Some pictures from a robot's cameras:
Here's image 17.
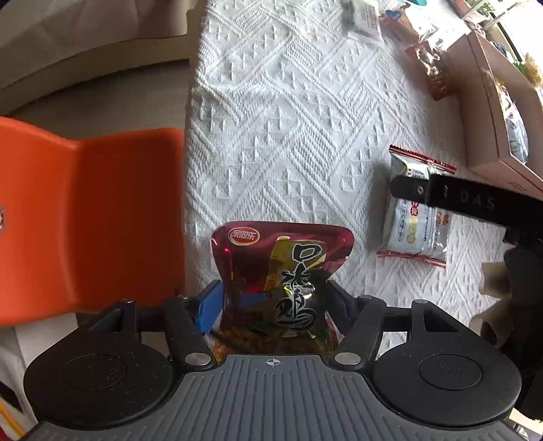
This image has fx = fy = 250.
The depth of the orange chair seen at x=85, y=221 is 369 mm.
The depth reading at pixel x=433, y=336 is 63 mm.
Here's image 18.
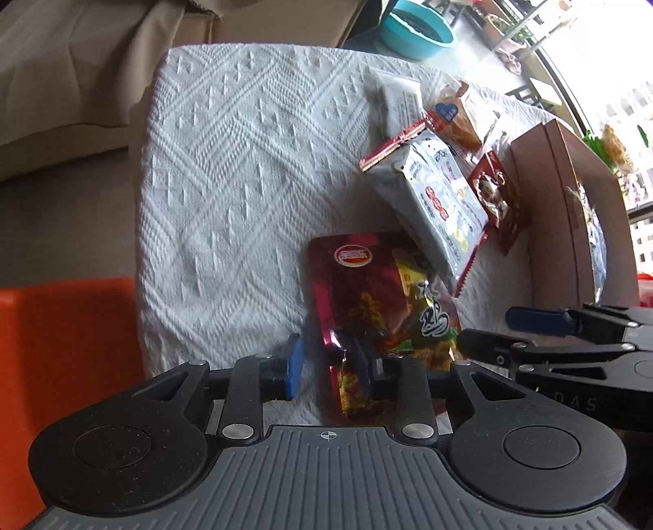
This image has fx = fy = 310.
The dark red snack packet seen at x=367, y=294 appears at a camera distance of 171 mm.
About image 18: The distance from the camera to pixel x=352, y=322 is 167 mm.
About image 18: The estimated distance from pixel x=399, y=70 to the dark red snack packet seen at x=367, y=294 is 217 mm.
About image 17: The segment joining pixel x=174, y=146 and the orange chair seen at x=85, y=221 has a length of 217 mm.
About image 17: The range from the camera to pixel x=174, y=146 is 396 mm.
